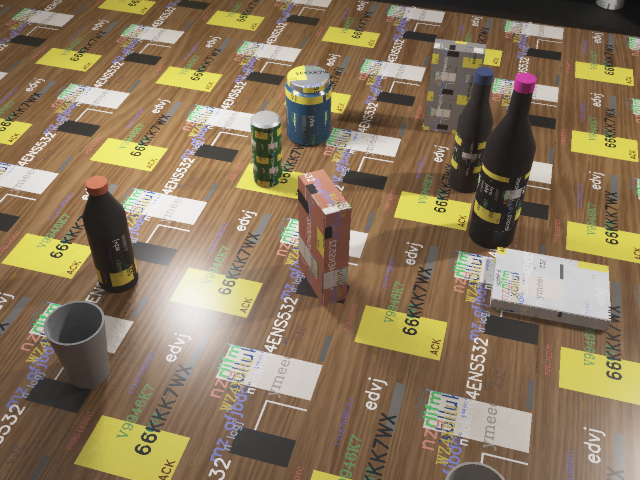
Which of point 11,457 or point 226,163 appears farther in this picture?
point 226,163

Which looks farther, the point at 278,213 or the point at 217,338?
the point at 278,213

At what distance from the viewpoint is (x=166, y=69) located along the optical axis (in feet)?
5.497

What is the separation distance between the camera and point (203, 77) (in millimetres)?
1652

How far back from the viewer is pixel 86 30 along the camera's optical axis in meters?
1.806

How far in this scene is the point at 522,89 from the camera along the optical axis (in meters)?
1.076

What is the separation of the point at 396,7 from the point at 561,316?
1078 mm

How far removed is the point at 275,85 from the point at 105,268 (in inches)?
26.22

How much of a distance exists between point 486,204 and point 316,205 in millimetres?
309

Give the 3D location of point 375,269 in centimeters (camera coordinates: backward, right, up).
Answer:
(-121.5, 9.0, -4.8)

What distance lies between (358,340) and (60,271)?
0.490 metres

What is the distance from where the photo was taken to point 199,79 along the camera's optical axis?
5.399ft

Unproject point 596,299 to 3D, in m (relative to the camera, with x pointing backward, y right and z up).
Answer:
(-1.141, 0.419, -0.090)

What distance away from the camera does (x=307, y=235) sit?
3.710 feet

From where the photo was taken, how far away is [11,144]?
57.30 inches

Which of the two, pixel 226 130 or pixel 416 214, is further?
pixel 226 130

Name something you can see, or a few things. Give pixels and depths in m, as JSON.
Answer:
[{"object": "book", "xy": [551, 288], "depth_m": 1.157}, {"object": "bottle", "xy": [472, 134], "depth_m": 1.279}]

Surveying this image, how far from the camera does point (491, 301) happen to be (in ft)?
3.752
